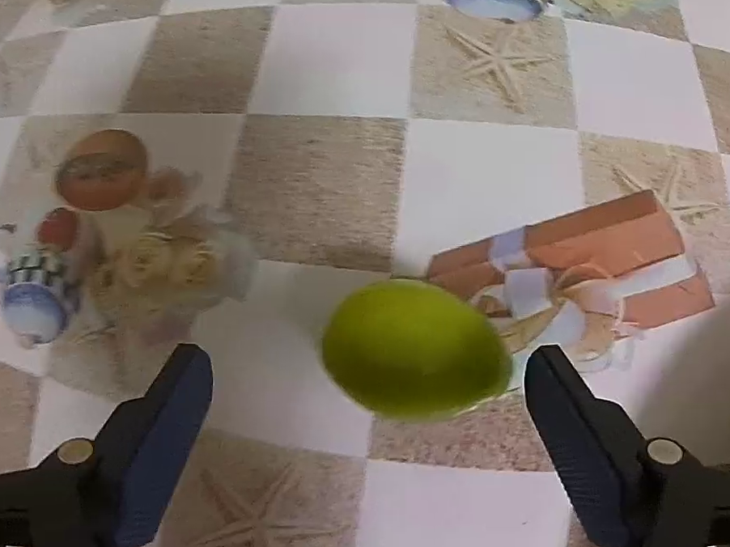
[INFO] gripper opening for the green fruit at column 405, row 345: 4.3 centimeters
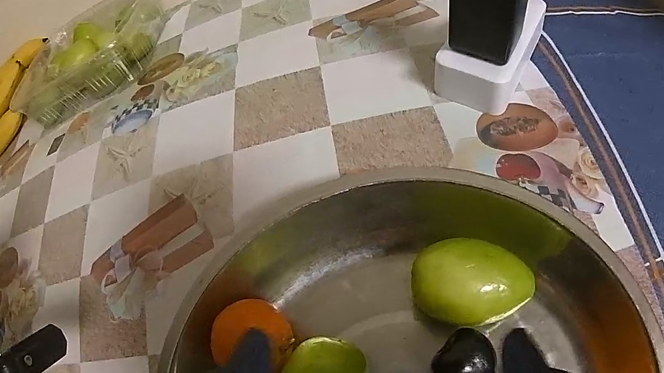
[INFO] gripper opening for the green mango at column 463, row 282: 3.7 centimeters
